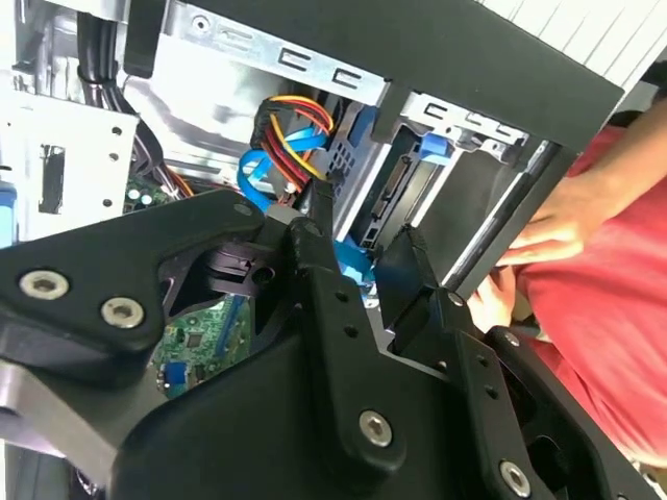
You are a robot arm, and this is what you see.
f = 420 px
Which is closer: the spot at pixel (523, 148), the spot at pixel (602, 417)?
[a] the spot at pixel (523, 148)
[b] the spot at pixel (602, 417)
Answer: a
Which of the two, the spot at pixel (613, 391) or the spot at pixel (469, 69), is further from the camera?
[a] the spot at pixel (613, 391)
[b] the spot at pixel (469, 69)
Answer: a
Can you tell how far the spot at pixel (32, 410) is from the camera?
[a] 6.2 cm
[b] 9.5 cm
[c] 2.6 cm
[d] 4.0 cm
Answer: a
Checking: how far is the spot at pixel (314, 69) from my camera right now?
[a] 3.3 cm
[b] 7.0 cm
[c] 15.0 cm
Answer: c
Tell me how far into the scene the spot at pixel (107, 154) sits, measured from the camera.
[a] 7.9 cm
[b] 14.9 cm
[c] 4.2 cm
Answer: b
